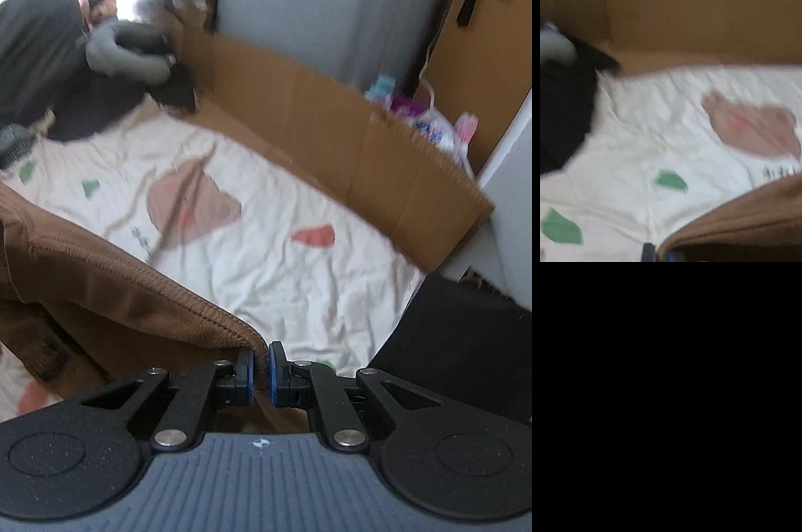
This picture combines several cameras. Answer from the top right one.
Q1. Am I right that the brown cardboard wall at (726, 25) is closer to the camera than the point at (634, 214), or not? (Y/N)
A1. N

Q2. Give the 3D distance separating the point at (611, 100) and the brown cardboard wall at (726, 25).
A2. It comes to 347 mm.

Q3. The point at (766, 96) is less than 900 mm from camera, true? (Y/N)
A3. Y

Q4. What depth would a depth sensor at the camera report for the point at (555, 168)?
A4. 530 mm, roughly.

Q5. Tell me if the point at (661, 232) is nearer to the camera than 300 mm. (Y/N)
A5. N

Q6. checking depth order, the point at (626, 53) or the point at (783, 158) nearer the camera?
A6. It looks like the point at (783, 158) is nearer.

